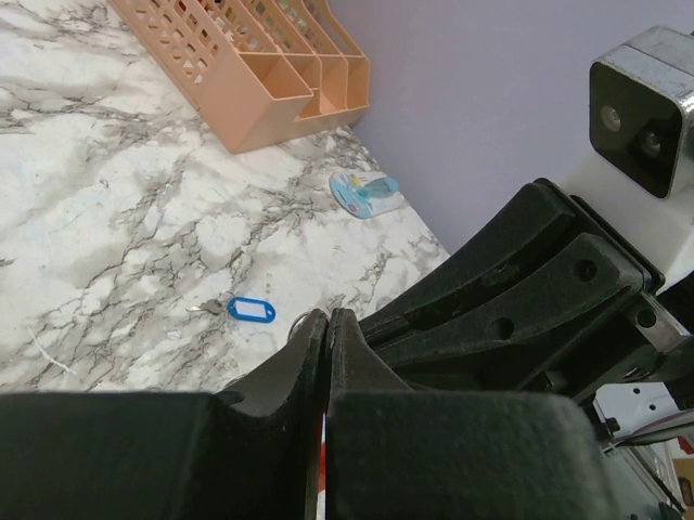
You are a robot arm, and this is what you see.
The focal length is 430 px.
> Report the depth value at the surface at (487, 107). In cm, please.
65.7 centimetres.
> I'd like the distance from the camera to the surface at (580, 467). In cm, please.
3.0 centimetres.
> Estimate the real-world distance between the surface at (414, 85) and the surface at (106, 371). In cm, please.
60.9 centimetres.
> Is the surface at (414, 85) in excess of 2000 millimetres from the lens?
No.
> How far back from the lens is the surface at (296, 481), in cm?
6.1 centimetres.
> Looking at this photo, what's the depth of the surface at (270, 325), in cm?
39.7 centimetres.
